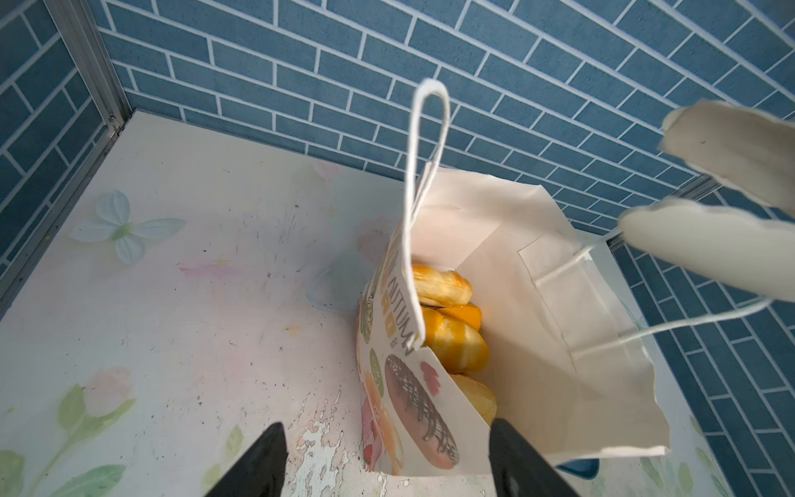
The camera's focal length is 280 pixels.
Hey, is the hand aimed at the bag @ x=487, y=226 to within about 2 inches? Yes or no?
no
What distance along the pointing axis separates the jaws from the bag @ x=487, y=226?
20.2 centimetres
